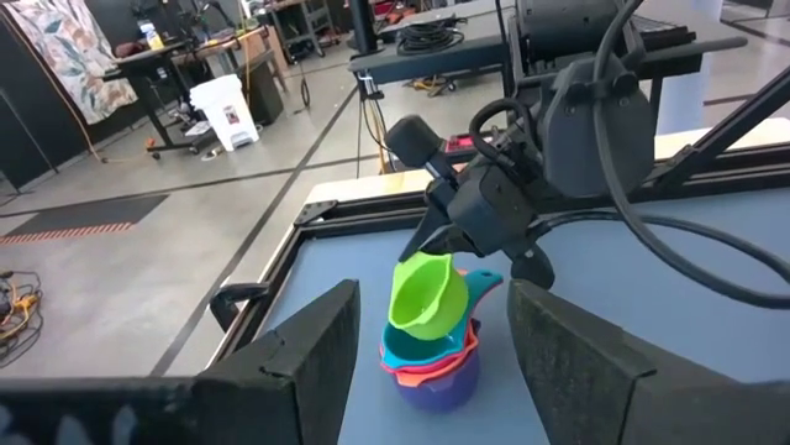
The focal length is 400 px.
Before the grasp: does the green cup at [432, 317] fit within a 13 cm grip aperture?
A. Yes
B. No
A. Yes
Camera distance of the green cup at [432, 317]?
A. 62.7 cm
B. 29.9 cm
B. 29.9 cm
